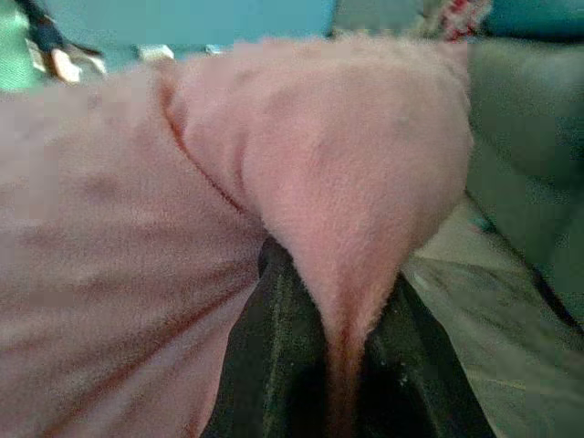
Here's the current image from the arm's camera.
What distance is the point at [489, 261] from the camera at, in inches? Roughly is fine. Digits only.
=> 36
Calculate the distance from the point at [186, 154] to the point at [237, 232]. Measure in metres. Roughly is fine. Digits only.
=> 0.03
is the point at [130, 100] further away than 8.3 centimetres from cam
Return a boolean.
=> True
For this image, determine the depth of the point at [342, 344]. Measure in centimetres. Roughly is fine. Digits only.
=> 6
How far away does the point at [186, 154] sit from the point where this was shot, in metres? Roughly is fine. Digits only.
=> 0.11
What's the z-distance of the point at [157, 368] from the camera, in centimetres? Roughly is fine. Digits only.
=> 9
